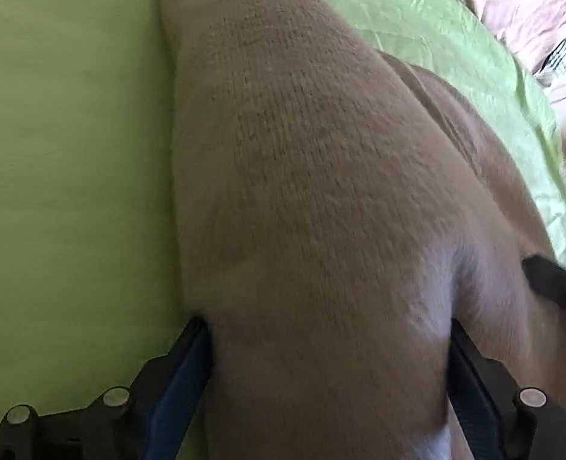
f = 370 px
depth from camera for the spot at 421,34 29.4 centimetres.
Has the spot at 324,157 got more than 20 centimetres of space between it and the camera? No.
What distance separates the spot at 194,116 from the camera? 11.7 centimetres.
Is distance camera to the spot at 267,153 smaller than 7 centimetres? No.
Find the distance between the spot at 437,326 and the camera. 8.6 centimetres.
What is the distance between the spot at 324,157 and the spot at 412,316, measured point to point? 4.5 centimetres.
